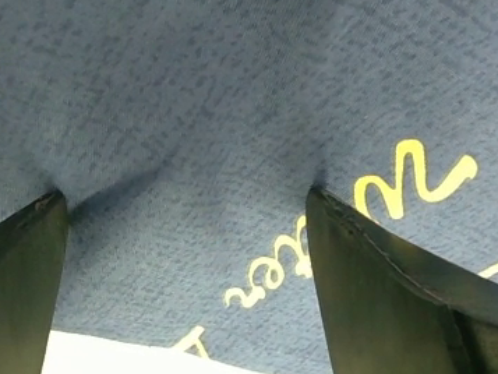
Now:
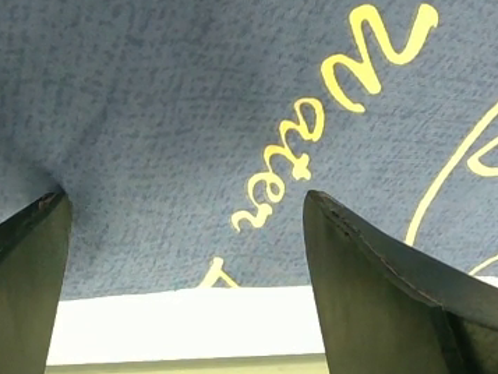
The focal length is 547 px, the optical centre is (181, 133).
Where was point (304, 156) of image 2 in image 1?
hidden
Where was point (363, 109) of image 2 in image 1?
hidden
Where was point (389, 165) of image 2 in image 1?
hidden
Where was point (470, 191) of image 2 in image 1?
hidden
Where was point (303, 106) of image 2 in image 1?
hidden
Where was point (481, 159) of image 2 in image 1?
hidden
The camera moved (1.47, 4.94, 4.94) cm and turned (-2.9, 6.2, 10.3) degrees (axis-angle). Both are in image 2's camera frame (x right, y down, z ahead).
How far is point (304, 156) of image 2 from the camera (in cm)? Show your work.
Same point in image 1: hidden, so can't triangulate
Depth ≈ 16.0 cm
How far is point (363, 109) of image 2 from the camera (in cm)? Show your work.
Same point in image 1: hidden, so can't triangulate
Depth ≈ 15.2 cm
